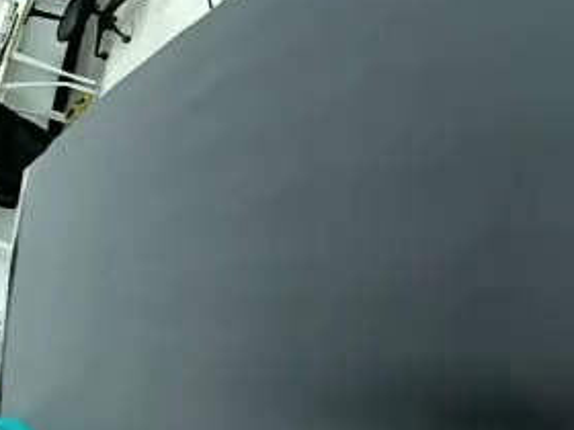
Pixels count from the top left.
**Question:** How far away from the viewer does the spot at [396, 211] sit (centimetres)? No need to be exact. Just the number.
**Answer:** 32

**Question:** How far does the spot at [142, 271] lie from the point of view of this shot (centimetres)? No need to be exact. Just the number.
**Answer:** 53

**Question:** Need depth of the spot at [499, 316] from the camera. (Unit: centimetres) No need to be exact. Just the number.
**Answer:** 25

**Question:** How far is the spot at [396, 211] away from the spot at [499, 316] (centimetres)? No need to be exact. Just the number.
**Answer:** 11

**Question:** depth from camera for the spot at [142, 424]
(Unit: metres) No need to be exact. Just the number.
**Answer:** 0.44

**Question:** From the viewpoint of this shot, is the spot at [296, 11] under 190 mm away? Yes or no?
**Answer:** No

